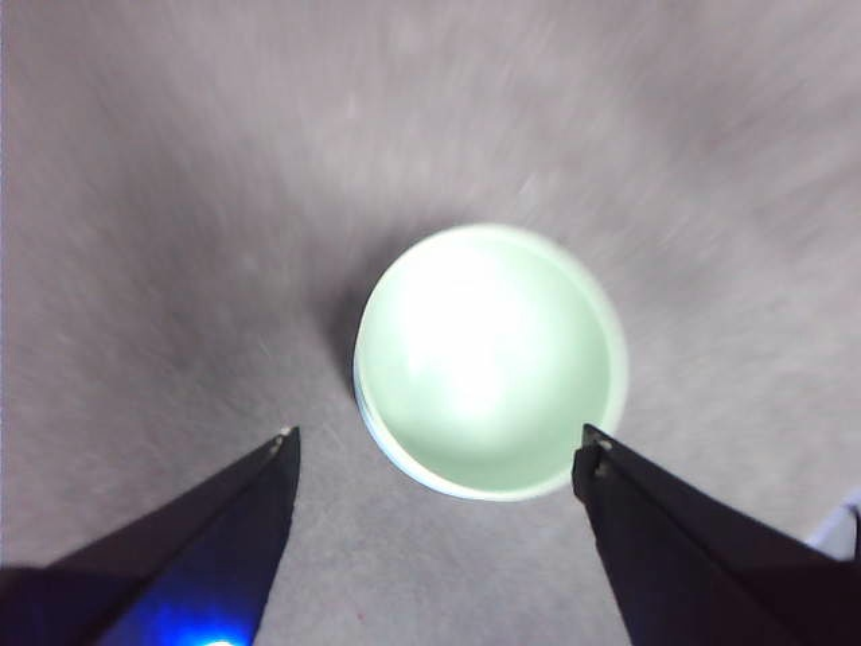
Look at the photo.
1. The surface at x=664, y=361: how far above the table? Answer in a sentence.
It's 0.0 centimetres up.
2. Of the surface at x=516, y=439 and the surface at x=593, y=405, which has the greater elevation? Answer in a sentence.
It's the surface at x=593, y=405.
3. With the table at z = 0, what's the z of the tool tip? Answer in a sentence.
The drop is 23.8 centimetres.
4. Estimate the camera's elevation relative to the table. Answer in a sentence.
It's 37.1 centimetres up.
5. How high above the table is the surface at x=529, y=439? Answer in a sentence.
Its height is 2.8 centimetres.
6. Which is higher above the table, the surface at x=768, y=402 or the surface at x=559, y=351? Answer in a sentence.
The surface at x=559, y=351 is higher.
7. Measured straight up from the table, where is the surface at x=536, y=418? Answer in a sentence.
It's 2.7 centimetres up.
